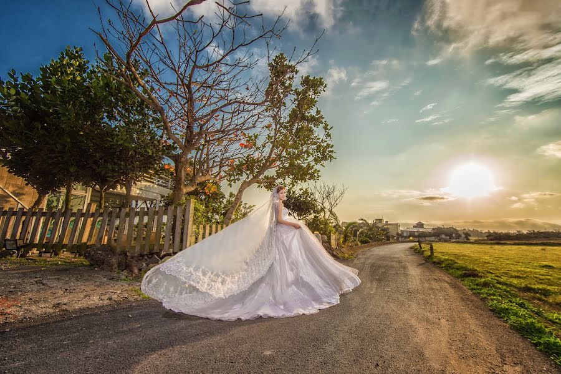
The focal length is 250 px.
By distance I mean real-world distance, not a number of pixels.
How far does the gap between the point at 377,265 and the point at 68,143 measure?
1264cm

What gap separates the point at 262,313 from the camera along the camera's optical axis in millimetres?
3895

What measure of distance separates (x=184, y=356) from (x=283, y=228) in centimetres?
308

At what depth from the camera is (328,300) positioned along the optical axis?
4.54m

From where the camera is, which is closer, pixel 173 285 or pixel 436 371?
pixel 436 371

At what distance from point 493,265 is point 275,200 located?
1128 cm

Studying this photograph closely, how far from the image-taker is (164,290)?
443cm

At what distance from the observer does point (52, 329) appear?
3.28 meters

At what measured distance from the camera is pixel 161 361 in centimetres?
251

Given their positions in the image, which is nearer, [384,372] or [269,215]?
[384,372]

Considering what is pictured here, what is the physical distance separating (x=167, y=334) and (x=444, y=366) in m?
3.16

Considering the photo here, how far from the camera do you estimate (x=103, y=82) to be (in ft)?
25.5

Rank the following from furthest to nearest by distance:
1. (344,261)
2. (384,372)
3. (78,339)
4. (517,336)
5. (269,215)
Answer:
(344,261) > (269,215) > (517,336) > (78,339) > (384,372)

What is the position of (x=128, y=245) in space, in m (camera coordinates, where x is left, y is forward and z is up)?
(4.54, 7.47, -1.73)

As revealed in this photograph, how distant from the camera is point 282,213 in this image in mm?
5652

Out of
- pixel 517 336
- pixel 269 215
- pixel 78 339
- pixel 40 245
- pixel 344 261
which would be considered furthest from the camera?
pixel 344 261

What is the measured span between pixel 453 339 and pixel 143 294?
5411 mm

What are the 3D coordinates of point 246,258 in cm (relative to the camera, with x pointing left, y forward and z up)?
(66, 487, -138)

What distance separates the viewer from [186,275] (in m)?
4.41

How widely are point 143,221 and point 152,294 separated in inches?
154

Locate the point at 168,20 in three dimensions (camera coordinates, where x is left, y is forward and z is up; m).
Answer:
(2.56, 5.73, 3.81)

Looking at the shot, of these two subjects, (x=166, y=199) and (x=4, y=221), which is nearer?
(x=4, y=221)

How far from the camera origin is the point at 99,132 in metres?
7.88
